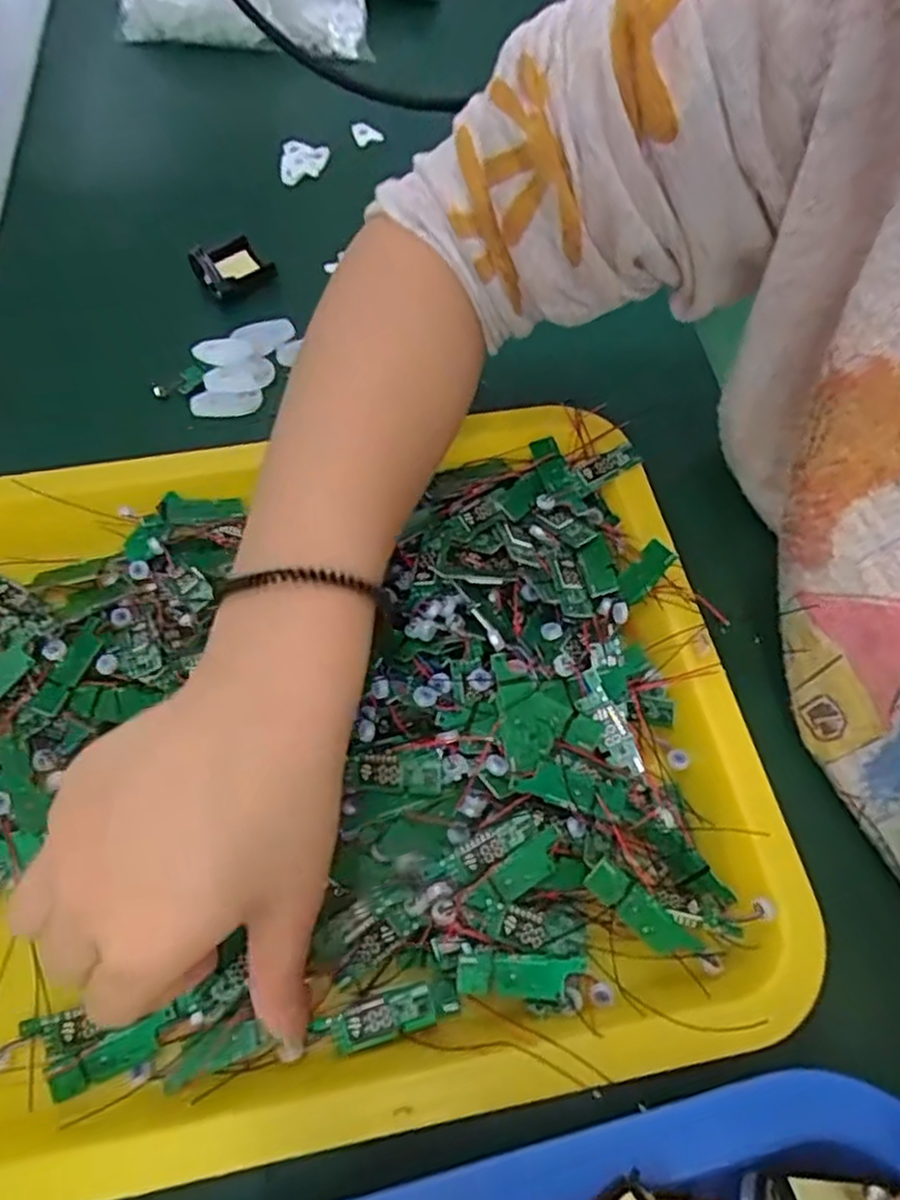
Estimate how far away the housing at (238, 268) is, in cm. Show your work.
Endpoints: (203, 287), (272, 263)
Real size ≈ 4.2 cm
Size in the image = √((272 − 203)² + (287 − 263)²) = 73 px
Focal length ≈ 750 px
Depth = focal length × real size / size in the image = 750 × 4.2 / 73 = 43.2 cm
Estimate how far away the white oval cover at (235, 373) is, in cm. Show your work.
Endpoints: (204, 386), (274, 369)
Real size ≈ 3.8 cm
Size in the image = √((274 − 204)² + (386 − 369)²) = 72 px
Depth = focal length × real size / size in the image = 750 × 3.8 / 72 = 39.6 cm
